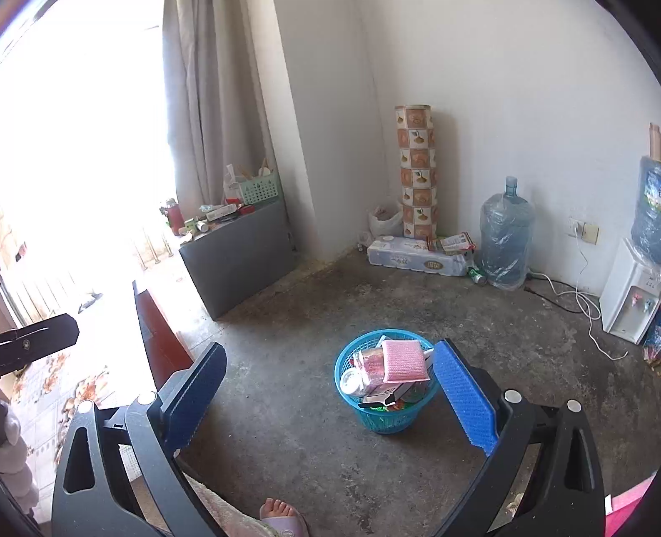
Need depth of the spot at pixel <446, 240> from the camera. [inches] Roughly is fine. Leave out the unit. 47
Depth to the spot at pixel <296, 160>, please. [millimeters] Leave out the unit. 1174
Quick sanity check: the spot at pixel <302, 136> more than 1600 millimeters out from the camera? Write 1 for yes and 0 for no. 0
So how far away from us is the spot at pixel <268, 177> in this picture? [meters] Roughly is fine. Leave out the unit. 1.20
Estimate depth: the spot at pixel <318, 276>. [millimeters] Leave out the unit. 1333
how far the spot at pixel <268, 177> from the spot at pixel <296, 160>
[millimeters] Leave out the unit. 167
